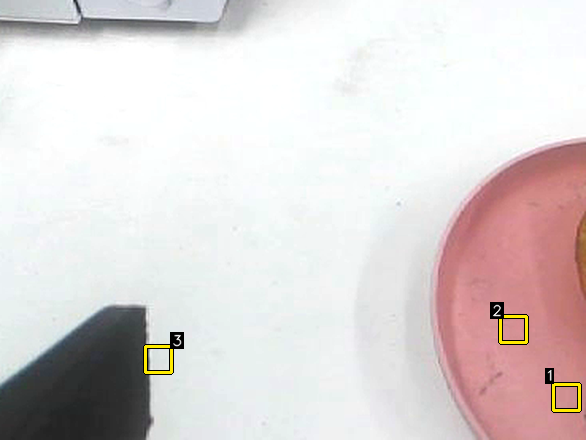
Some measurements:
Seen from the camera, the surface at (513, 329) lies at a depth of 384 millimeters.
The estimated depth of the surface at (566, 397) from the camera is 363 millimeters.
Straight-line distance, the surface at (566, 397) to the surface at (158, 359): 194 millimeters.
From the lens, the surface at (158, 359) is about 401 millimeters away.
